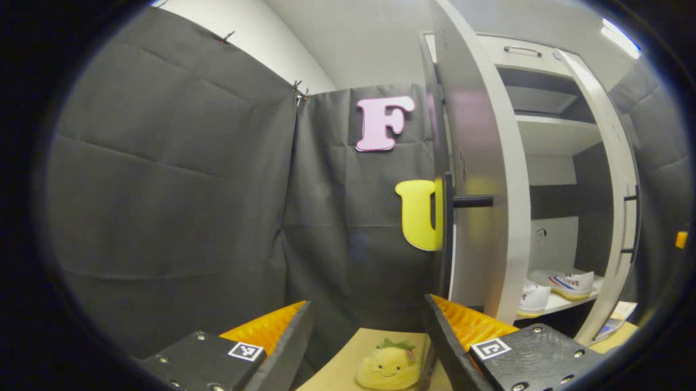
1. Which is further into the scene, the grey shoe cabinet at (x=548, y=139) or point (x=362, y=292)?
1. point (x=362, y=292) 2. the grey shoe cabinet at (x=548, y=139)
1. point (x=362, y=292)
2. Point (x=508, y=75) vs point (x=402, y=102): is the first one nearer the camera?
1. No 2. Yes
2. Yes
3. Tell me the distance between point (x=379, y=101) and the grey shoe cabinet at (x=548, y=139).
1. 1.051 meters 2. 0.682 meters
1. 1.051 meters
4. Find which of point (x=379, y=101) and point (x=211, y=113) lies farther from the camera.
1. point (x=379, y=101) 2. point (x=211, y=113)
1. point (x=379, y=101)
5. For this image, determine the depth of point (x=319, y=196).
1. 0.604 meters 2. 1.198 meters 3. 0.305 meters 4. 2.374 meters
2. 1.198 meters
